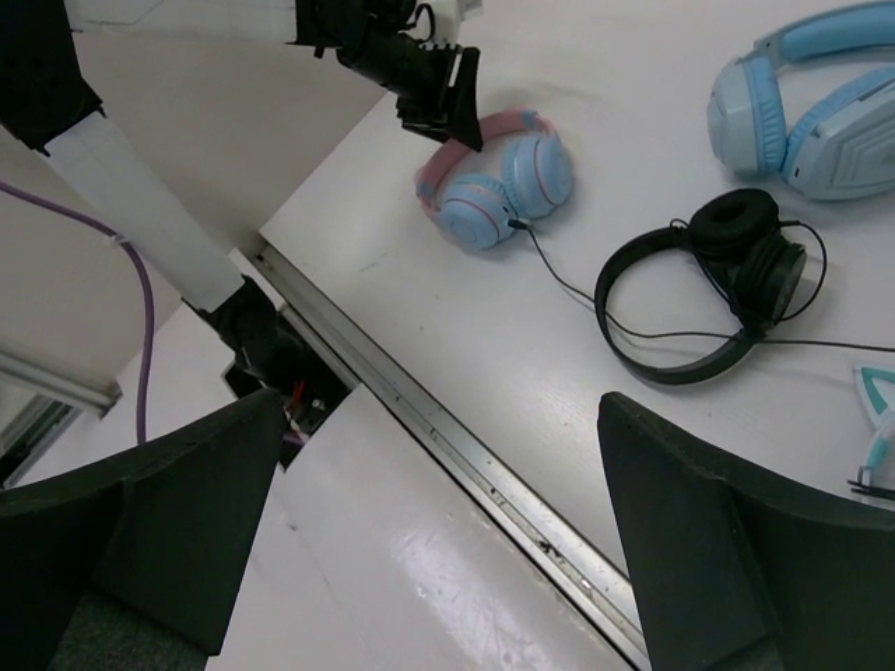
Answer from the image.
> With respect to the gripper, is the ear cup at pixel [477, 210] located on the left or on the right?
Right.
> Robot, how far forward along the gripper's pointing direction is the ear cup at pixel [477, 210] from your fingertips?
37.0 cm.
